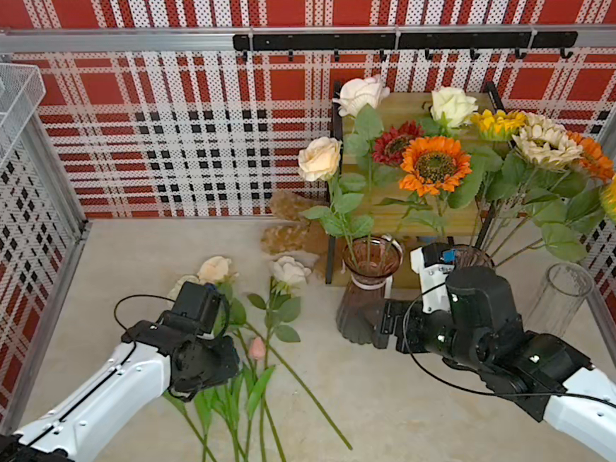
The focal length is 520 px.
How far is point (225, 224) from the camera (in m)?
1.289
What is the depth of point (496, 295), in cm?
55.5
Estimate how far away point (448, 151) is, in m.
0.725
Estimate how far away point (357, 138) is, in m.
0.827
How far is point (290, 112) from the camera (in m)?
1.069
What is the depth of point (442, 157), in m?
0.713
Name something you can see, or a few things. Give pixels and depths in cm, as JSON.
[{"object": "large cream sunflower", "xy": [542, 139], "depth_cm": 75.6}, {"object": "white rose flower", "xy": [452, 107], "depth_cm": 80.1}, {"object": "pale pink rose flower", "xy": [362, 97], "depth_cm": 79.6}, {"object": "red gerbera flower", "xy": [388, 144], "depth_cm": 79.0}, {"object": "black hook rail", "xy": [279, 42], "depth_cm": 90.2}]
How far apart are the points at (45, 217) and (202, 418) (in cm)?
60.0
